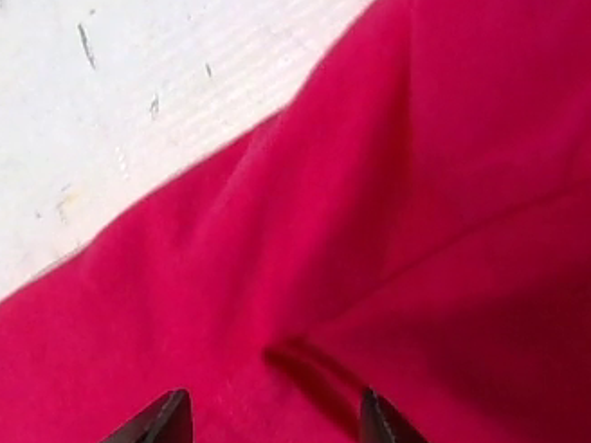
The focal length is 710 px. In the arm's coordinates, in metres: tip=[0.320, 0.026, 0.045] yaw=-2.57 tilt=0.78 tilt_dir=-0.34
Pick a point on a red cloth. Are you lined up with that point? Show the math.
Red cloth: pixel (548, 209)
Spot straight below the gripper: (332, 372)
Error right in the picture: about 0.049 m
Error up in the picture: about 0.043 m
Picture right, in the arm's axes = (cos(yaw), sin(yaw)) = (cos(-2.57), sin(-2.57)) = (-0.841, -0.541)
Picture up, in the arm's axes = (-sin(yaw), cos(yaw)) = (0.541, -0.841)
Move = error right * picture right + error up * picture up = 0.049 * (-0.841, -0.541) + 0.043 * (0.541, -0.841) = (-0.018, -0.063) m
Goal = tip + move = (0.320, 0.026) + (-0.018, -0.063) = (0.302, -0.037) m
Length of the move = sqrt((-0.018)^2 + (-0.063)^2) = 0.066 m
Lined up (within 0.02 m)? 0.066 >= 0.02, so no
